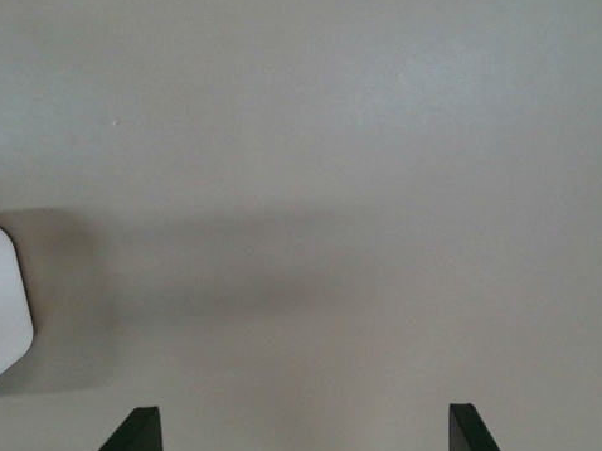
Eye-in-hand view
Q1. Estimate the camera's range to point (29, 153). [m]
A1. 0.643 meters

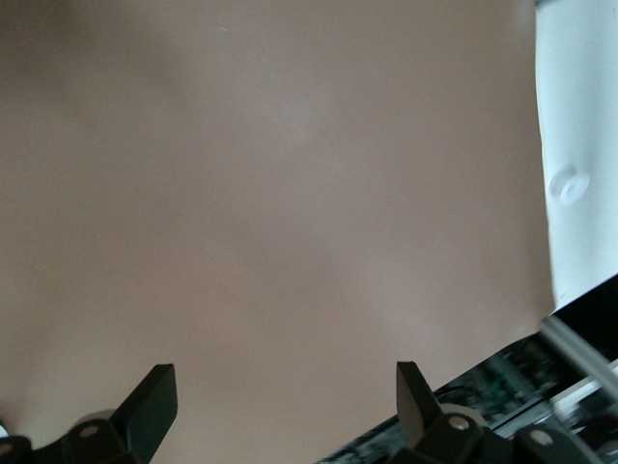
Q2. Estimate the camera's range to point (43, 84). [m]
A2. 0.362 meters

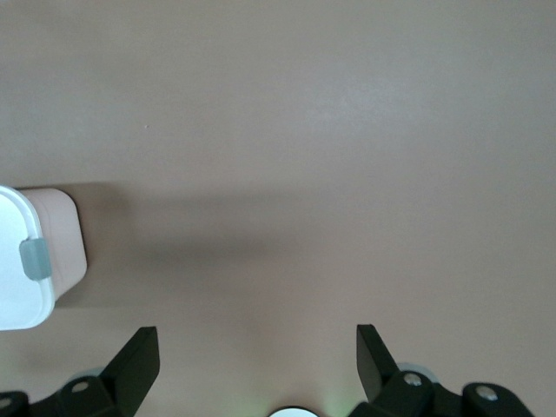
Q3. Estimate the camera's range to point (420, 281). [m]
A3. 0.633 meters

